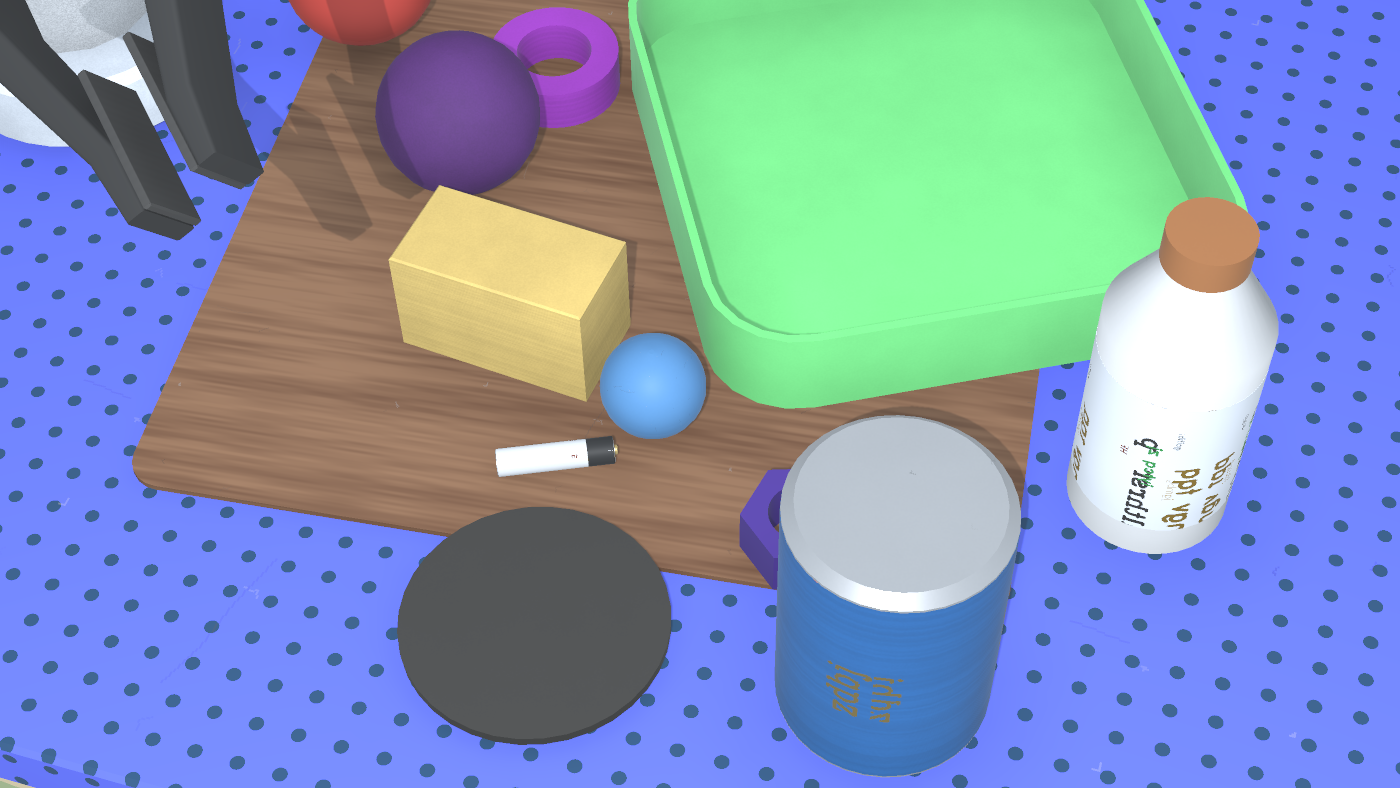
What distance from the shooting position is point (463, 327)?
82.0 cm

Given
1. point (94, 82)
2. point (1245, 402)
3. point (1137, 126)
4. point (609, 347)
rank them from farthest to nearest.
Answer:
point (1137, 126) > point (609, 347) > point (1245, 402) > point (94, 82)

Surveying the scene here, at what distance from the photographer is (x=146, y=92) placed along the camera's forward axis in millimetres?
905

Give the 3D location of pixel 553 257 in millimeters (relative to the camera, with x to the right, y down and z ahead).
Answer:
(-55, -51, 804)

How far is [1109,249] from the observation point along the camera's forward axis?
0.867m

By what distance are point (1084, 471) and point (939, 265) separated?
0.127 m

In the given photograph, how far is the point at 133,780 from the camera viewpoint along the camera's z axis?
0.729 m

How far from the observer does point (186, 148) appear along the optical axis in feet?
1.526

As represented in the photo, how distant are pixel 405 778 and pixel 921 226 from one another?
1.022ft

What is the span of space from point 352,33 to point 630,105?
12.3 centimetres

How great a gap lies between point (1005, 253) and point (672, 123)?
0.154 m

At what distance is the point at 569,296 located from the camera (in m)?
0.792

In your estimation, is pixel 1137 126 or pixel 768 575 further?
pixel 1137 126

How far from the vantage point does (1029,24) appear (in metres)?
0.951

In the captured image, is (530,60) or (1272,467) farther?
(530,60)

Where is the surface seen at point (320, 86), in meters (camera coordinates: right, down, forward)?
(-0.165, -0.134, 0.935)

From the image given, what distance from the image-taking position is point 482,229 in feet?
2.670

